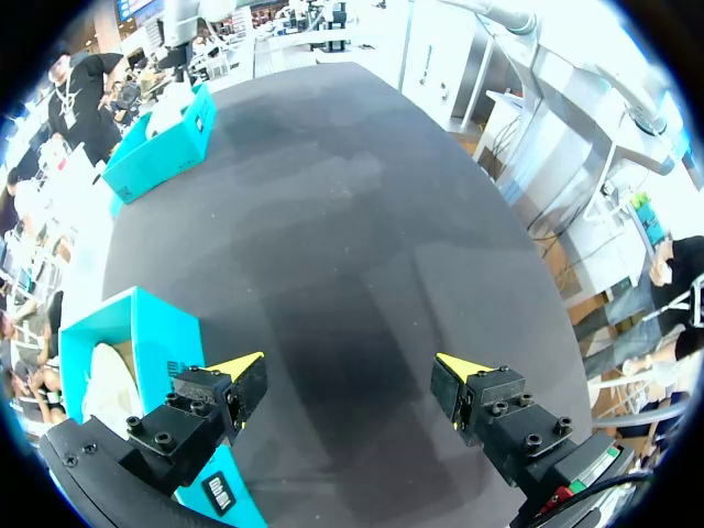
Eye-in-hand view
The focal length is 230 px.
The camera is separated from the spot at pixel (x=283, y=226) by 38 centimeters.
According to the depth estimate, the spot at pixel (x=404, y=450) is 24 centimeters from the camera.
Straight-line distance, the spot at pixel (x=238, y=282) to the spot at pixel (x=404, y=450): 35 centimeters.
